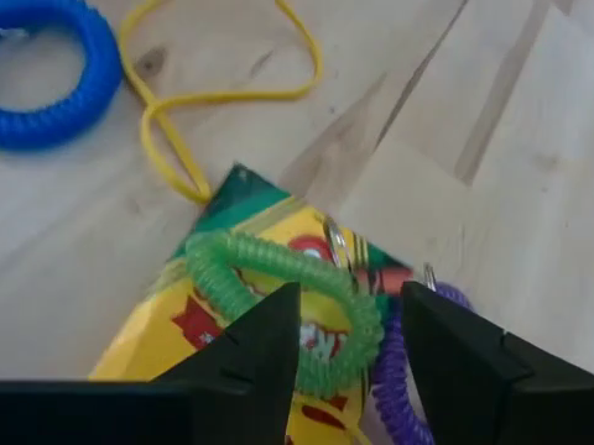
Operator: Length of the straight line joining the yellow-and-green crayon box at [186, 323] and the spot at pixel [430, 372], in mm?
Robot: 64 mm.
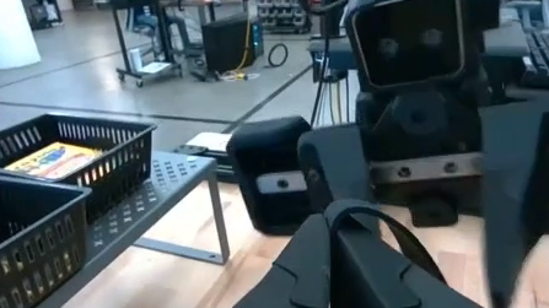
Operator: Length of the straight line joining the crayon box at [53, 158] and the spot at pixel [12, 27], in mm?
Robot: 5804 mm.
